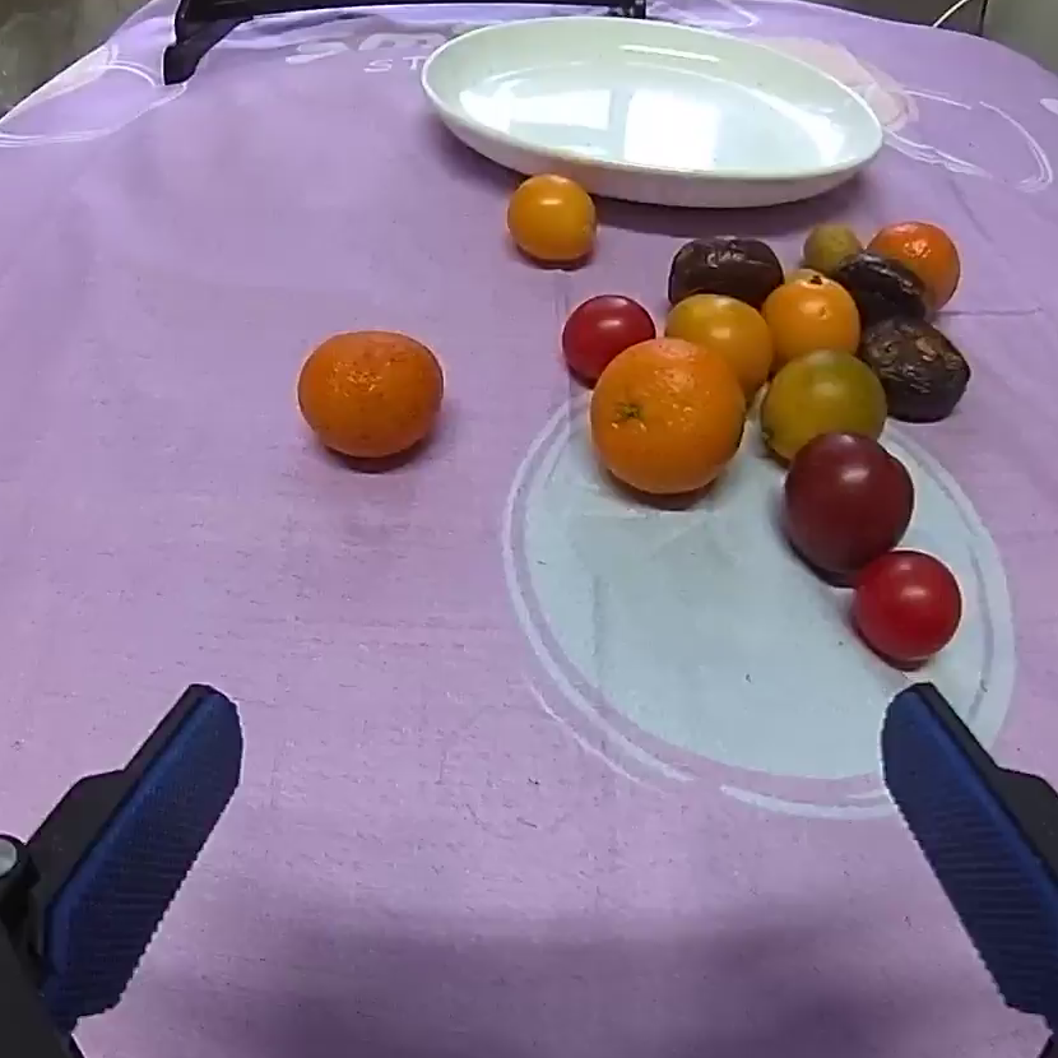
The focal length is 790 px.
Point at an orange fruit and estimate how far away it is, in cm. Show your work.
Location: (667, 399)
Opposite edges: (656, 493), (678, 339)
Apparent size = √((678 - 656)² + (493 - 339)²) = 156 px
Physical size ≈ 4.5 cm
Distance = focal length · physical size / apparent size = 790 · 4.5 / 156 = 22.8 cm
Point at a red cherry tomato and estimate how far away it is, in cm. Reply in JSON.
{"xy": [906, 594], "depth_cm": 19.0}
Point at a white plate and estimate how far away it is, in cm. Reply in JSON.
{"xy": [652, 111], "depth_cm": 42.5}
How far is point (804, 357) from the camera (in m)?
0.240
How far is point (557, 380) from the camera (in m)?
0.269
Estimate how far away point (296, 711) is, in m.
0.184
